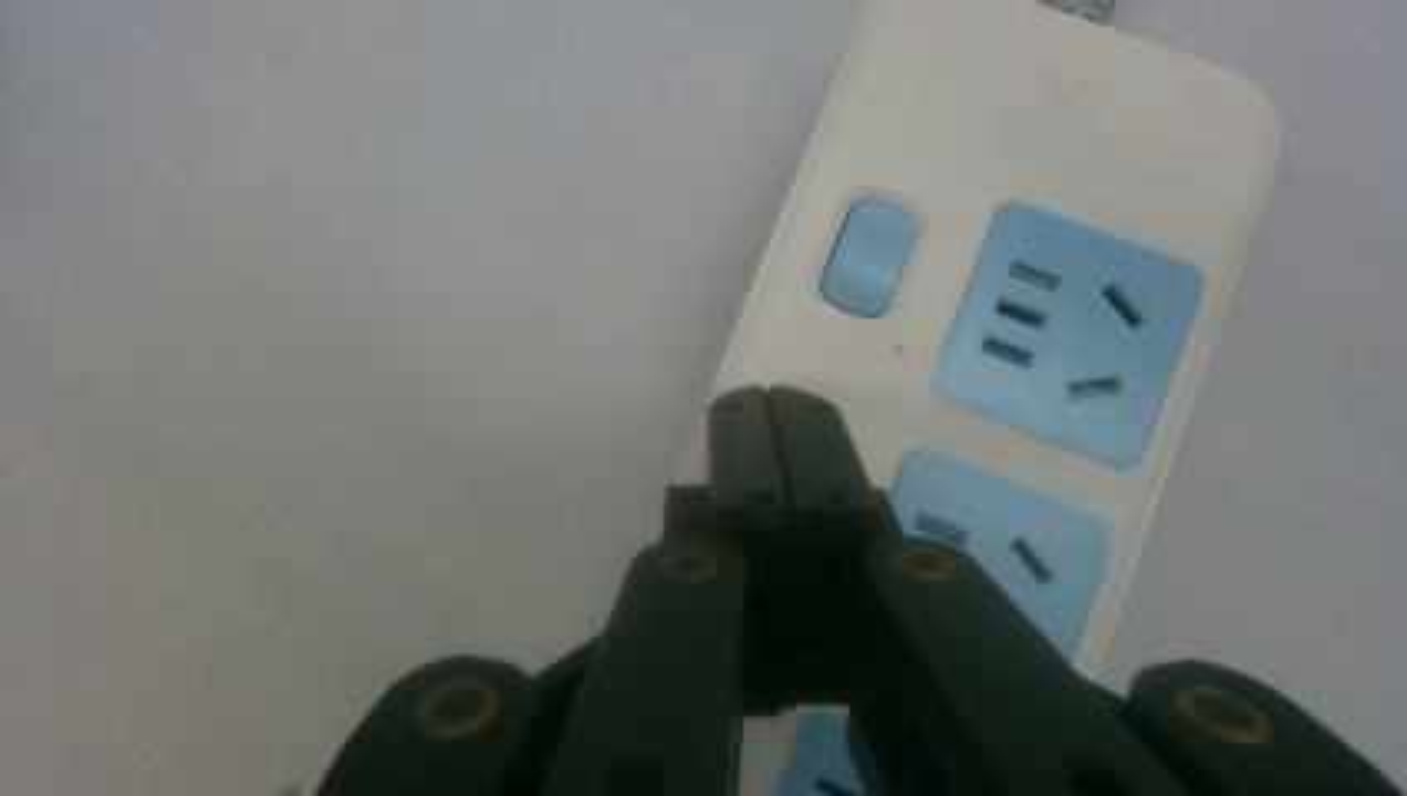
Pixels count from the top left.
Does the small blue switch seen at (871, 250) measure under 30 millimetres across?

Yes

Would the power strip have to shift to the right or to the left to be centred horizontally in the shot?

left

